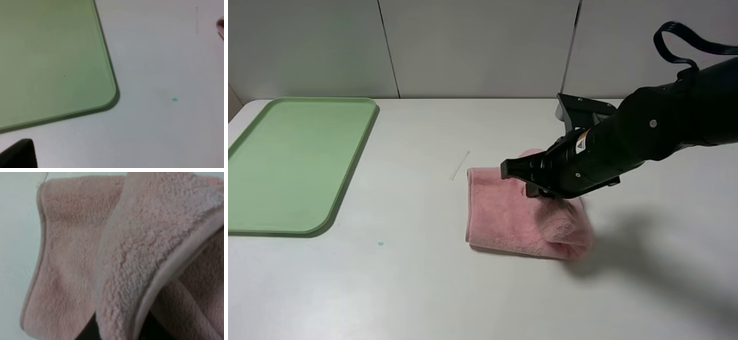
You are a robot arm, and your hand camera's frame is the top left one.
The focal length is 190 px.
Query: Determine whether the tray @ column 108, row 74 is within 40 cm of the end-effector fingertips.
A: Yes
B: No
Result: A
